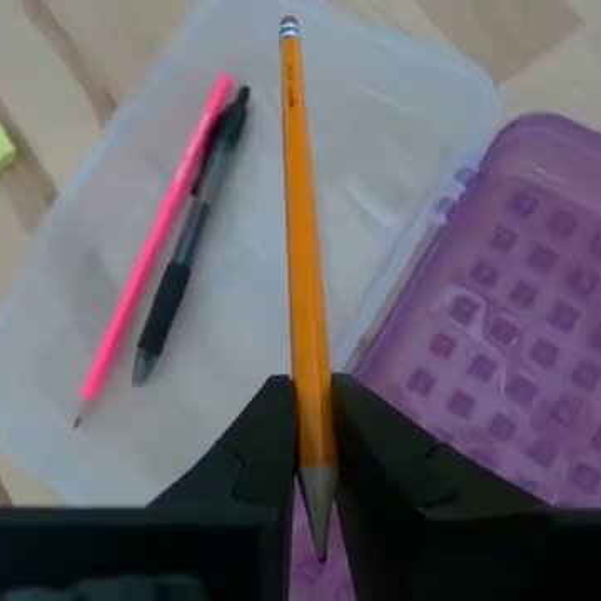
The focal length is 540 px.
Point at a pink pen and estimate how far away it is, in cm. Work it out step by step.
Pixel: (176, 194)
Edge pixels: (74, 425), (228, 76)
Apparent size = √((228 - 74)² + (425 - 76)²) = 381 px
True size ≈ 17.4 cm
Depth = focal length × true size / apparent size = 540 × 17.4 / 381 = 24.7 cm
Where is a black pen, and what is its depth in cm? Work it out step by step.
Pixel: (231, 117)
Edge pixels: (138, 384), (243, 86)
Apparent size = √((243 - 138)² + (384 - 86)²) = 316 px
True size ≈ 14.2 cm
Depth = focal length × true size / apparent size = 540 × 14.2 / 316 = 24.3 cm
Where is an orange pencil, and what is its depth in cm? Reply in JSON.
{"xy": [324, 474], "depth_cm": 8.6}
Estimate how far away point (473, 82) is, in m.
0.237
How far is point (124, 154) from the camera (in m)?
0.259
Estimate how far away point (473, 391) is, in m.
0.206
